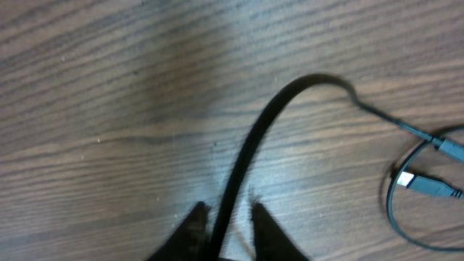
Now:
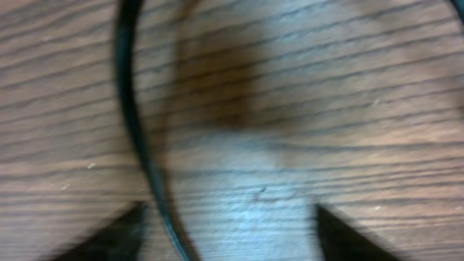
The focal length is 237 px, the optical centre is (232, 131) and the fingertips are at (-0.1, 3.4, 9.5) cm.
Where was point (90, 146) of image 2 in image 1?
[97, 127]
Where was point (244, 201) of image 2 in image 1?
[205, 154]
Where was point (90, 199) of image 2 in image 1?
[100, 164]
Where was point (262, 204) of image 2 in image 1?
[216, 154]
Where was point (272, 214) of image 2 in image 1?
[223, 160]
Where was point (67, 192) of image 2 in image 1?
[83, 161]
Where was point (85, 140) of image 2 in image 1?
[92, 123]
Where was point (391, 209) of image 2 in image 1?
[300, 147]
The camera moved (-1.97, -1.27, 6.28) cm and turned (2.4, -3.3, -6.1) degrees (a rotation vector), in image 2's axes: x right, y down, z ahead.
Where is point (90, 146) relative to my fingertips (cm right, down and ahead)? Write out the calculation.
Match in image 1: (97, 127)
Lens distortion: small
Corrected for the turn = (97, 127) rotated by (-2.4, 3.3, 6.1) degrees = (115, 124)
Shift in x = 115 - 90 = 25 px
Pixels from centre = 115 - 232 = -117 px
Depth = (focal length · move right - pixels from centre · move ahead) / shift = (237 · (-1.97) - (-117) · 6.28) / 25 = (-466.89 - (-734.76)) / 25 = 267.87 / 25 = 10.7 cm
Right of the camera = (x - centre x) · depth / focal length = (90 - 232) · 10.7 / 237 = -6.4 cm
Down from the camera = (y - centre y) · depth / focal length = (146 - 131) · 10.7 / 237 = 0.7 cm
Offset = (right, down, depth) - fingertips = (-6.4, 0.7, 10.7) - (-0.1, 3.4, 9.5) = (-6.3, -2.7, 1.2) cm
Between the fingers? no
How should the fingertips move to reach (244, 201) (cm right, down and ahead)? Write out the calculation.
Match in image 1: (205, 154)
Lens distortion: small
Corrected for the turn = (205, 154) rotated by (-2.4, 3.3, 6.1) degrees = (216, 162)
Shift in y = 162 - 201 = -39 px
Pixels from centre = 162 - 131 = 31 px
Depth = (focal length · move down - pixels from centre · move ahead) / shift = (237 · (-1.27) - 31 · 6.28) / (-39) = (-300.99 - 194.68) / (-39) = -495.67 / (-39) = 12.7 cm
Right of the camera = (x - centre x) · depth / focal length = (244 - 232) · 12.7 / 237 = 0.6 cm
Down from the camera = (y - centre y) · depth / focal length = (201 - 131) · 12.7 / 237 = 3.8 cm
Offset = (right, down, depth) - fingertips = (0.6, 3.8, 12.7) - (-0.1, 3.4, 9.5) = (0.7, 0.4, 3.2) cm
Between the fingers? no
